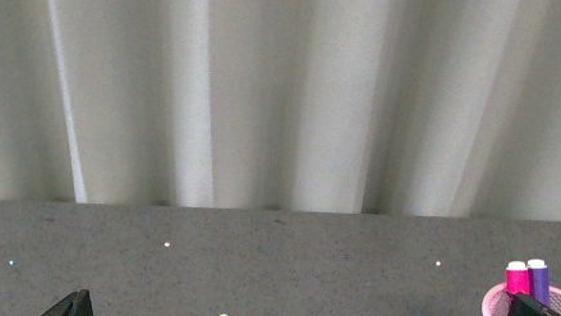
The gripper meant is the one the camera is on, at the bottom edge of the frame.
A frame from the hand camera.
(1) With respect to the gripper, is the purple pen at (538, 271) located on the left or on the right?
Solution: Easy: right.
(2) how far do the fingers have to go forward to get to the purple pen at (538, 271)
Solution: Approximately 0.214 meters.
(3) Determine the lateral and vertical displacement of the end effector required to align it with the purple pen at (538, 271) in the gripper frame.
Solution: The gripper should go 0.200 meters right and 0.154 meters down.
